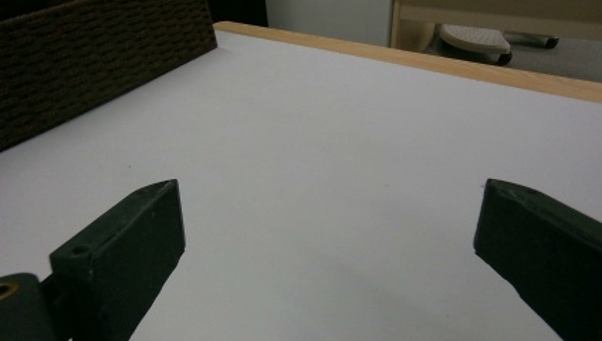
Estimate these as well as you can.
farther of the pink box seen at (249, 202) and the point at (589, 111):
Not in the image.
true distance the point at (464, 205) to the point at (213, 311) (centimetres):
20.1
the wicker basket seen at (85, 64) to the point at (213, 294) straight line (centimetres):
36.9
lens-to-point at (117, 199) distance (centimetres):
28.8
